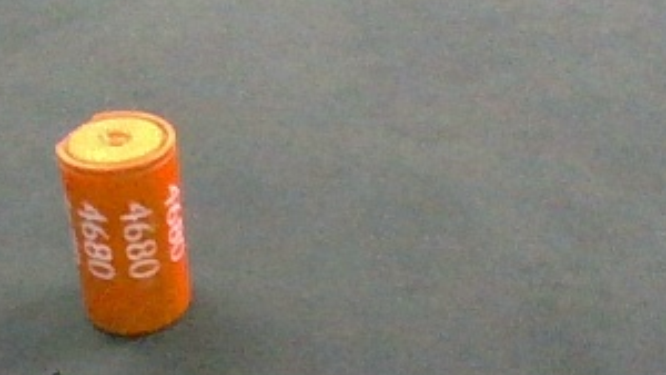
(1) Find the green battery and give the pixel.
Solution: Green battery not visible.
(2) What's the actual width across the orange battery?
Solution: 0.044 m.
